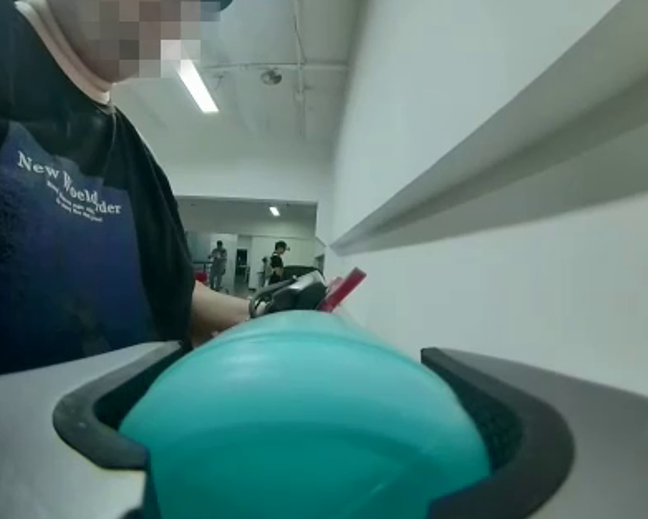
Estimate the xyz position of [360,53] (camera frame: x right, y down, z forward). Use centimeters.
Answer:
(28.2, -138.9, 138.8)

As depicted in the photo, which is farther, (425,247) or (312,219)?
(312,219)

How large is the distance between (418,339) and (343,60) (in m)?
2.40

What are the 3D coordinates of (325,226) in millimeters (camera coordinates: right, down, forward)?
(27, -462, 3477)

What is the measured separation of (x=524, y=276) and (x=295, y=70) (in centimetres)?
280.3

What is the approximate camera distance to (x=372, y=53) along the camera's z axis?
1.08 metres

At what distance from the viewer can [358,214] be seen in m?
1.47

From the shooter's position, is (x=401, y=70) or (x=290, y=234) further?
(x=290, y=234)

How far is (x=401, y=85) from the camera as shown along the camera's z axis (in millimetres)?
729

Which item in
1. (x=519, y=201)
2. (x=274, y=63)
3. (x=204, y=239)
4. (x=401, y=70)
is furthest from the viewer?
(x=204, y=239)

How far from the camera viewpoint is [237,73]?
226.2 cm

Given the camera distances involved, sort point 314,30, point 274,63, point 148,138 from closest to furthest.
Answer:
point 314,30 < point 274,63 < point 148,138

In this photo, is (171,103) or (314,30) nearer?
(314,30)

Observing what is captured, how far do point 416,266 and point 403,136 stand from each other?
0.53 m

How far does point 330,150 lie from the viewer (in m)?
3.53

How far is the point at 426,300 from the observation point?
3.085ft

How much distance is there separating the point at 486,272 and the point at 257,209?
488.1cm

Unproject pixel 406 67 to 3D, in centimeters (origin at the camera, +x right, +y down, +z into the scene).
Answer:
(28.6, -61.7, 66.9)

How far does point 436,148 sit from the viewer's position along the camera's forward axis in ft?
1.78

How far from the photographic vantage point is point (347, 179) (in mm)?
1981

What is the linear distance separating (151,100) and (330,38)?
2771mm

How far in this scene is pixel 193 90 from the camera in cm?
190.5

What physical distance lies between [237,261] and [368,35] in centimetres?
448.8
